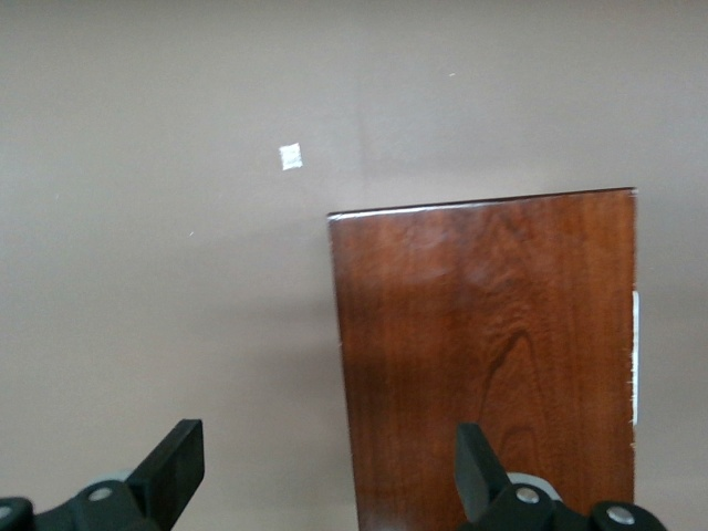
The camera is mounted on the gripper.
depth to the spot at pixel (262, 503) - 62.3 cm
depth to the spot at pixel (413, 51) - 53.1 cm
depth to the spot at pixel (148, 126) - 54.8 cm
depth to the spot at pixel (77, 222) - 56.6 cm
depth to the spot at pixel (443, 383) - 37.4 cm
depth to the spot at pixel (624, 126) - 54.3 cm
